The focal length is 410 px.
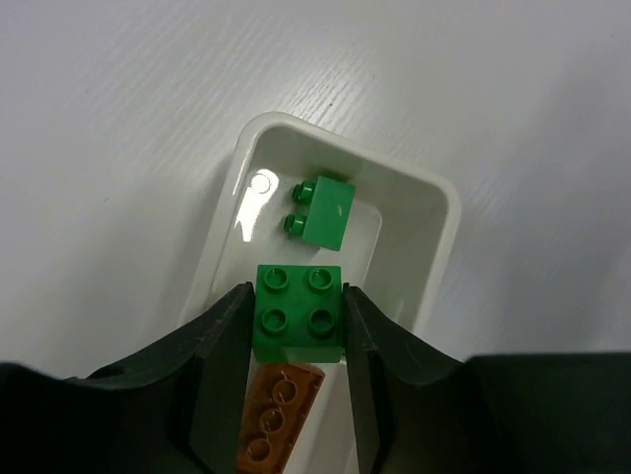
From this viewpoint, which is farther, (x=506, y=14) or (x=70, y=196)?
(x=506, y=14)

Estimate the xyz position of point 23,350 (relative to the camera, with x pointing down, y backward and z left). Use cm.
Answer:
(5.2, -18.7, 13.5)

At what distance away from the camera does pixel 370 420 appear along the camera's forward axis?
2.94 inches

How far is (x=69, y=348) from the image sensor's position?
0.192m

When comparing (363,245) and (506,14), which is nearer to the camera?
(363,245)

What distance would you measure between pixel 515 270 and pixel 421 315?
0.365ft

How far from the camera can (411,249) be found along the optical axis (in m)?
0.195

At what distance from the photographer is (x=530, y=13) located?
24.9cm

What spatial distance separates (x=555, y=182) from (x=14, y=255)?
302 millimetres

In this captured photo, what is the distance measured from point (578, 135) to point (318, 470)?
25.9 centimetres

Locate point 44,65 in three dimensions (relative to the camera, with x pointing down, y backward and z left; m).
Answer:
(-0.078, -0.185, 0.123)

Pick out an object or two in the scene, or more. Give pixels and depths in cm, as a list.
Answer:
- white tray (437, 200): 17.5 cm
- reddish-brown lego (280, 420): 20.6 cm
- green lego (299, 324): 13.6 cm

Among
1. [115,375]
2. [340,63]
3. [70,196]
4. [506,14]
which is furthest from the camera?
[506,14]

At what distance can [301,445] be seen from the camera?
0.720ft

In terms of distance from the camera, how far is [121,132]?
7.67 inches

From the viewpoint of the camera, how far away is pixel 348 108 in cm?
22.3

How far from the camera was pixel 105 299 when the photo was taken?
19.6cm

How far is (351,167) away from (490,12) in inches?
5.97
